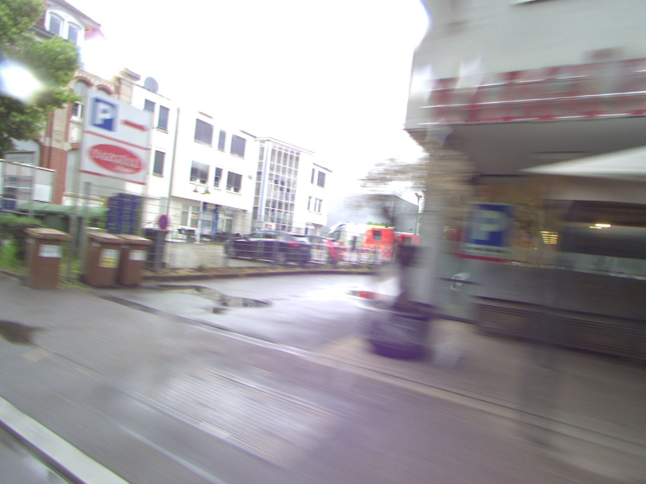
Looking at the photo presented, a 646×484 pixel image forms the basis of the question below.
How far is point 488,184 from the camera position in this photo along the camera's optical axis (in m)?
8.94

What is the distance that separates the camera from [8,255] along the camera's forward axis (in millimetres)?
8581

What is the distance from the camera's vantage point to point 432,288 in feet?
19.7

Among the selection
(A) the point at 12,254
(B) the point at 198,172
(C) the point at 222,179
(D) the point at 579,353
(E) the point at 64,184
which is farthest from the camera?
(C) the point at 222,179

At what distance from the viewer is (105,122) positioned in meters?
8.35

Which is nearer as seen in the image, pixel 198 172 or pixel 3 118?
pixel 3 118

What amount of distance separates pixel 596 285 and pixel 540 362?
2.30 m

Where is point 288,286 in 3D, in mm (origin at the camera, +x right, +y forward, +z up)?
(-1012, 11706, -1286)

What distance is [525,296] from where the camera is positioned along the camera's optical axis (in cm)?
706

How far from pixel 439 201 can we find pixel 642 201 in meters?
2.03

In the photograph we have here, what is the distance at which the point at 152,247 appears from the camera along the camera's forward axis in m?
10.2

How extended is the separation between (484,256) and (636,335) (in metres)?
2.77

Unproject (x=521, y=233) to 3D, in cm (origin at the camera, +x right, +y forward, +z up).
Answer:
(932, 1904, 36)

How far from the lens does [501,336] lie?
23.9 feet

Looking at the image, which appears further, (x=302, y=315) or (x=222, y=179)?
(x=222, y=179)

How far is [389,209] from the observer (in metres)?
5.16

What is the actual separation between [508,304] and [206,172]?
96.8 feet

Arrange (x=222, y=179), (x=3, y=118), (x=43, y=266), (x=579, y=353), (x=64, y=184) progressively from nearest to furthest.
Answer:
(x=579, y=353), (x=43, y=266), (x=3, y=118), (x=64, y=184), (x=222, y=179)

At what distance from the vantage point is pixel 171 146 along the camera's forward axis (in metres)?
29.9

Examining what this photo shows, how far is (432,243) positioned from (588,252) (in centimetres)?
374

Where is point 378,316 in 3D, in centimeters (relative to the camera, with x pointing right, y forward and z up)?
(73, 522, -94)

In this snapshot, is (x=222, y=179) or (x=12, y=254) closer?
(x=12, y=254)

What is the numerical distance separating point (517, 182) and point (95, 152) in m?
8.71
